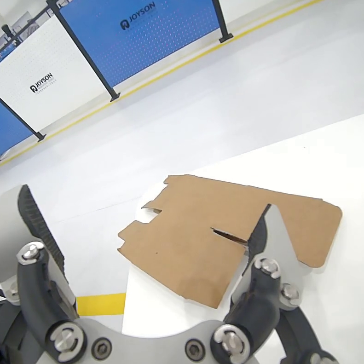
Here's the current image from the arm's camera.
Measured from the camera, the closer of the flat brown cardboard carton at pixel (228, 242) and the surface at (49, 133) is the flat brown cardboard carton at pixel (228, 242).
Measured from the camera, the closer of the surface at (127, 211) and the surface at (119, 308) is the surface at (119, 308).
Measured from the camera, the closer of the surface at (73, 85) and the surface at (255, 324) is the surface at (255, 324).
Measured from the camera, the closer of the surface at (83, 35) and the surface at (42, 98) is the surface at (83, 35).
